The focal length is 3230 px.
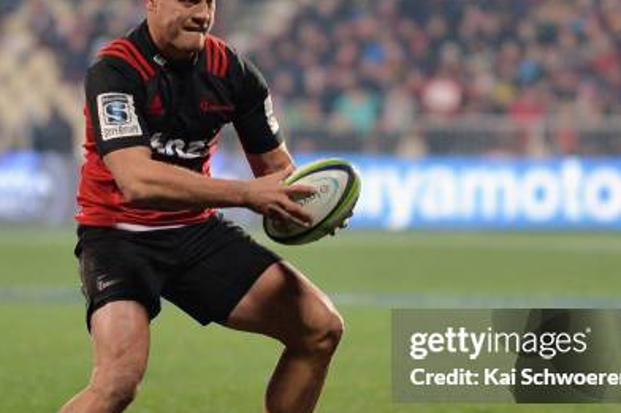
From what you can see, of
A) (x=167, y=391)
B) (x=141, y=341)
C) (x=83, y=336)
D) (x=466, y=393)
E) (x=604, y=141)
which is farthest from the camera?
(x=604, y=141)

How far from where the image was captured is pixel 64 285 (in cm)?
3214

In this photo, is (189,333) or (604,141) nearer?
(189,333)

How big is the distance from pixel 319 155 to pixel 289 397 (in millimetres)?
38740

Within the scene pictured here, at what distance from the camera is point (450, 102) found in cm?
5331

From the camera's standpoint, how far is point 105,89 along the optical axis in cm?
1089

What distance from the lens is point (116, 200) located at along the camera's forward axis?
1146 cm

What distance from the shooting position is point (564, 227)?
49.3m

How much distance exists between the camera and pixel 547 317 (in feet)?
41.4

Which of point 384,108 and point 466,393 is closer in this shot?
point 466,393

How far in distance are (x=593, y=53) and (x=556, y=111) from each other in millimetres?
2534

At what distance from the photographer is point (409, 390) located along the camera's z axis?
42.9ft

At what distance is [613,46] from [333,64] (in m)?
5.18

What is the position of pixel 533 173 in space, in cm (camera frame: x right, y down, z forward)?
(339, -51, 4924)

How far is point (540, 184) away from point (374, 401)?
31.1m

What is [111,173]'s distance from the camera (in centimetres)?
1091

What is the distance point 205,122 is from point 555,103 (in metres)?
41.7

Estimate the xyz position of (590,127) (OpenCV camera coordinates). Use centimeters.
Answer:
(426, -121, 4918)

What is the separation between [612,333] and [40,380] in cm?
741

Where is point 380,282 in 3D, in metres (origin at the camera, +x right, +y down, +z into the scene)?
(0.72, 0.77, 32.87)

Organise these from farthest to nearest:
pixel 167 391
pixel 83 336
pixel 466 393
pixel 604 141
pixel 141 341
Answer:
pixel 604 141, pixel 83 336, pixel 167 391, pixel 466 393, pixel 141 341

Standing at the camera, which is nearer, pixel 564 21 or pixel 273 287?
pixel 273 287

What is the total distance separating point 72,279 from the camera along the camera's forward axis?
110ft
